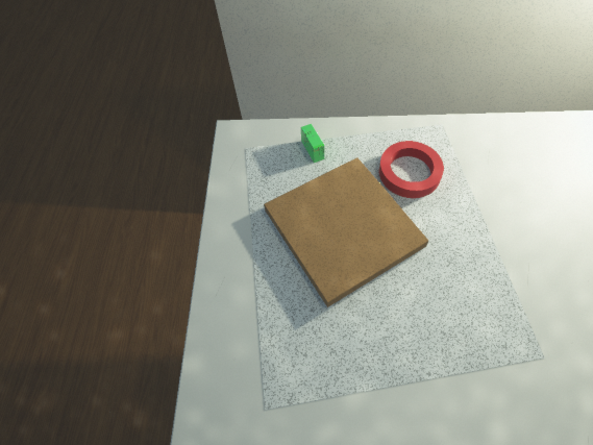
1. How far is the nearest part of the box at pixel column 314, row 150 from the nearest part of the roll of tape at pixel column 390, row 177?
101 mm
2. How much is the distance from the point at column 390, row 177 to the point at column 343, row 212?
107 mm
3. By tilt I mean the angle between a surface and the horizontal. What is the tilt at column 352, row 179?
0 deg
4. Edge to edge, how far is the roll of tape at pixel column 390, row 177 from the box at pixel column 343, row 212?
15 mm
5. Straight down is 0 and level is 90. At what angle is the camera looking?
30 deg
